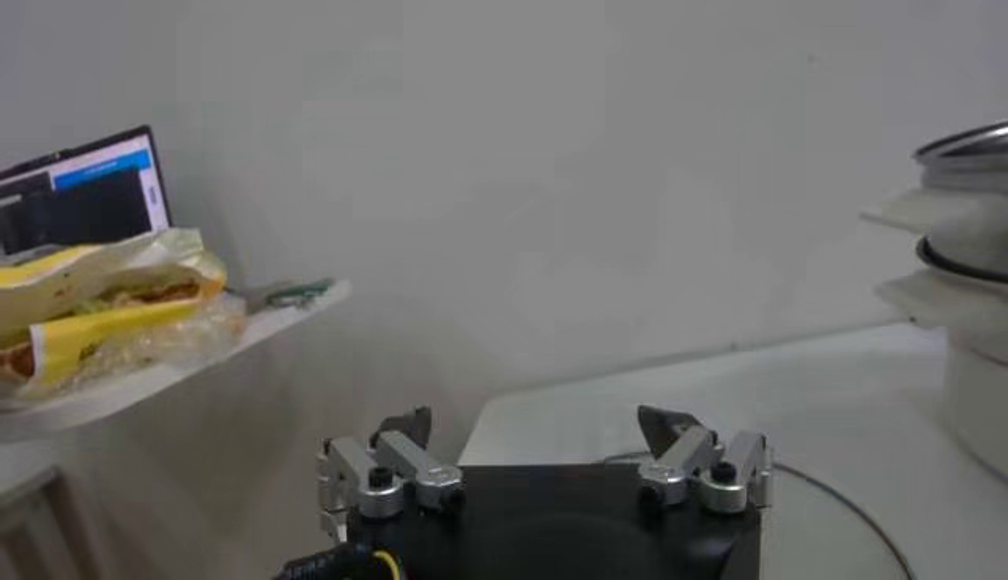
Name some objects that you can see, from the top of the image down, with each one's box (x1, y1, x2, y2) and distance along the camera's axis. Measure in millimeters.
laptop: [0, 126, 172, 265], 692 mm
yellow food wrapper: [0, 229, 225, 399], 342 mm
white pot: [945, 339, 1008, 478], 341 mm

